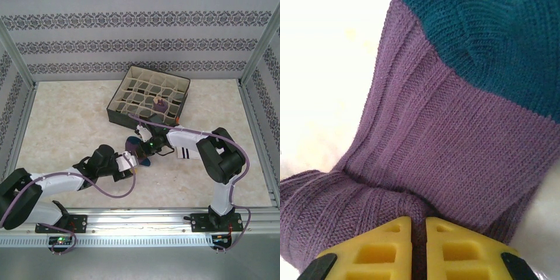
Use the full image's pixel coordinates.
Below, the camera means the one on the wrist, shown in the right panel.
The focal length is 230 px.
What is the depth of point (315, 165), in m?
0.15
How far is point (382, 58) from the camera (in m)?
0.09
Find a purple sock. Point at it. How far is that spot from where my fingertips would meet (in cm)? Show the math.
Where the fingertips would meet: at (418, 228), depth ~ 9.3 cm
Purple sock: at (463, 133), depth ~ 8.1 cm
Forward = object depth - fingertip depth = 8.1 - 9.3 = -1.2 cm
Right of the fingertips ~ 1.6 cm
Down from the fingertips ~ -3.8 cm
Distance = sqrt(forward**2 + right**2 + down**2) = sqrt((-1.2)**2 + 1.6**2 + (-3.8)**2) = 4.3 cm
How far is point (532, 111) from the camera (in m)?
0.07
